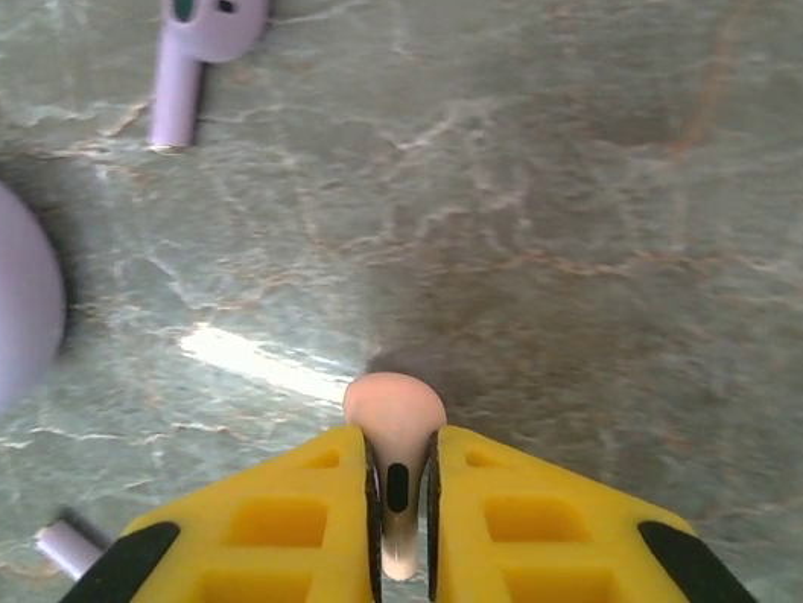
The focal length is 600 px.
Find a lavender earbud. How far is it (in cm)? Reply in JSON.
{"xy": [203, 25], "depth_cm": 7.9}
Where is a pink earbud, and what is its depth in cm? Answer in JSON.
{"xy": [394, 417], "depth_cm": 9.2}
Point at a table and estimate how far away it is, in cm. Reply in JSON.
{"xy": [598, 177], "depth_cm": 8.4}
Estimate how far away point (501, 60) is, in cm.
8.4
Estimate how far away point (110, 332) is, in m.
0.111
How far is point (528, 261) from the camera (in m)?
0.089
